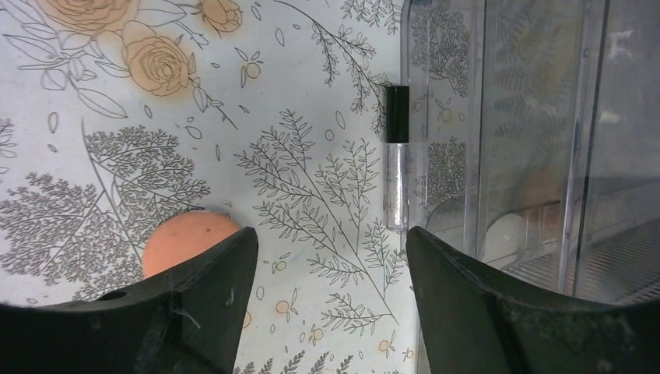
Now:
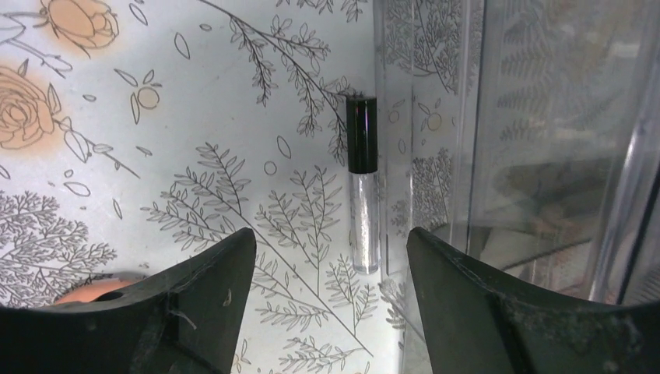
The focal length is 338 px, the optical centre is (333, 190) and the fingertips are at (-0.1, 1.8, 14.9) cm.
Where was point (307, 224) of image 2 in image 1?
[352, 186]
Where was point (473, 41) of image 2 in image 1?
[476, 57]
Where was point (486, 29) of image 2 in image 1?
[485, 50]
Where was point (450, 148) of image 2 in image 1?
[458, 138]
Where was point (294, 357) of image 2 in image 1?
[334, 314]
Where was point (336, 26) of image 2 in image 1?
[381, 36]
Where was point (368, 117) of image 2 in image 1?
[403, 100]
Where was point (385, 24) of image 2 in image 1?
[413, 39]
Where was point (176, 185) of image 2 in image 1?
[262, 139]
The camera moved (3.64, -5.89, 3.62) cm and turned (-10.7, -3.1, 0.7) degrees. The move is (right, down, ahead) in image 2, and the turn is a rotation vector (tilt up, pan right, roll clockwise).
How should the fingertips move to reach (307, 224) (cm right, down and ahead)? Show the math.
In image 1: (352, 186)
Lens distortion: small
With the camera's turn undone = (352, 186) rotated by (10.7, 3.1, -0.7) degrees = (371, 121)
Disparity in y = 121 - 224 = -103 px
Pixels from centre = 121 - 190 = -69 px
Depth = (focal length * move down - pixels from centre * move ahead) / disparity = (338 * (-5.89) - (-69) * 3.62) / (-103) = (-1990.82 - (-249.78)) / (-103) = -1741.04 / (-103) = 16.9 cm
Right of the camera = (x - centre x) * depth / focal length = (307 - 333) * 16.9 / 338 = -1.3 cm
Down from the camera = (y - centre y) * depth / focal length = (224 - 190) * 16.9 / 338 = 1.7 cm
From the fingertips = (right, down, depth) - fingertips = (-1.3, 1.7, 16.9) - (-0.1, 1.8, 14.9) = (-1.2, -0.1, 2.0) cm
Would closing now pinch that exact spot? maybe
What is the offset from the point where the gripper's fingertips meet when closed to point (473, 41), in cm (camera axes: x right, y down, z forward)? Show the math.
In image 1: (476, 57)
Lens distortion: small
With the camera's turn undone = (476, 57) rotated by (10.7, 3.1, -0.7) degrees = (512, -30)
Disparity in y = -30 - 41 = -71 px
Pixels from centre = -30 - 190 = -220 px
Depth = (focal length * move down - pixels from centre * move ahead) / disparity = (338 * (-5.89) - (-220) * 3.62) / (-71) = (-1990.82 - (-796.4)) / (-71) = -1194.42 / (-71) = 16.8 cm
Right of the camera ~ 7.1 cm
Down from the camera ~ -7.5 cm
From the fingertips = (right, down, depth) - fingertips = (7.1, -7.5, 16.8) - (-0.1, 1.8, 14.9) = (7.2, -9.3, 1.9) cm
Would closing now pinch that exact spot? no
